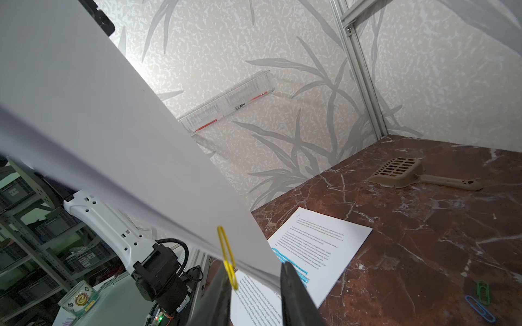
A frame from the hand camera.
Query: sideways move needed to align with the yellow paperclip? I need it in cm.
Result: Left 1.3 cm
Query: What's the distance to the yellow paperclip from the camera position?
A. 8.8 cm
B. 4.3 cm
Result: A.
